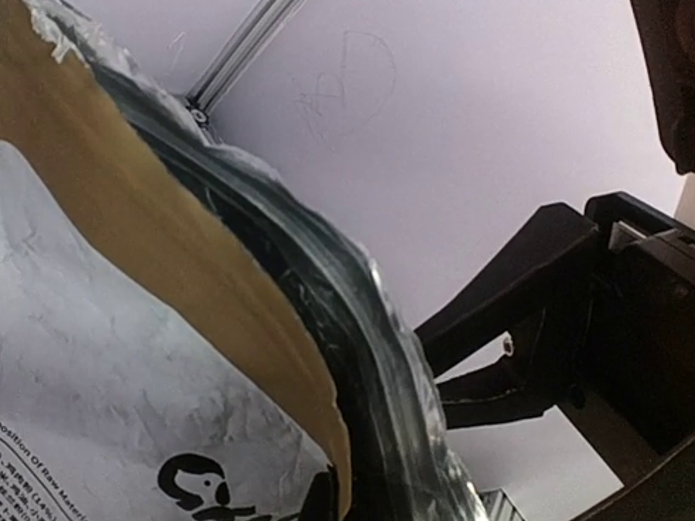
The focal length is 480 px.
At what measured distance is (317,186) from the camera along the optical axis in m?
0.63

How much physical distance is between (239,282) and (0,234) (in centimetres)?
4.7

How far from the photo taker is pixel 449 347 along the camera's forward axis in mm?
110

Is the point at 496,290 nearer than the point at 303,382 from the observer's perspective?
No

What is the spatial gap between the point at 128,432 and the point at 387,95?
537mm

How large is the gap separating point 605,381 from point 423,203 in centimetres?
45.4

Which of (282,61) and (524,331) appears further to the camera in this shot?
(282,61)

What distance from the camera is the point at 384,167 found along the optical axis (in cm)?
58.1

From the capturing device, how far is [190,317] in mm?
78

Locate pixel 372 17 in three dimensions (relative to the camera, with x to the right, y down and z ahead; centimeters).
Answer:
(3.3, -30.1, 54.2)

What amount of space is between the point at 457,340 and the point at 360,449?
0.147 ft

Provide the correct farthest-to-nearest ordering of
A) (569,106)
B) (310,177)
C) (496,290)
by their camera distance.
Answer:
1. (310,177)
2. (569,106)
3. (496,290)

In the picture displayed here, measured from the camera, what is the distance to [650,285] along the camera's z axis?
0.337ft

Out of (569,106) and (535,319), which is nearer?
(535,319)

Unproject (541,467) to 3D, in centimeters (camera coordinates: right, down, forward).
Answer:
(26.6, 28.6, 58.0)

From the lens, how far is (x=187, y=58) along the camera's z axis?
0.58 meters

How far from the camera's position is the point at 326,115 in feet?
1.97

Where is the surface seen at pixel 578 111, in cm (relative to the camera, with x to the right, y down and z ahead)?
(25.2, -16.0, 46.2)

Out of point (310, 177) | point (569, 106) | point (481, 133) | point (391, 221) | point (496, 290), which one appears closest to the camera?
point (496, 290)

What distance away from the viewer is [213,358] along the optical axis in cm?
8.0

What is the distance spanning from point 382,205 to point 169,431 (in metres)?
0.53

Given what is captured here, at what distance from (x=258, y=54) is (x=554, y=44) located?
39.6cm

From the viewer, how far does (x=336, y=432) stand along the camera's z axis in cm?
7.6
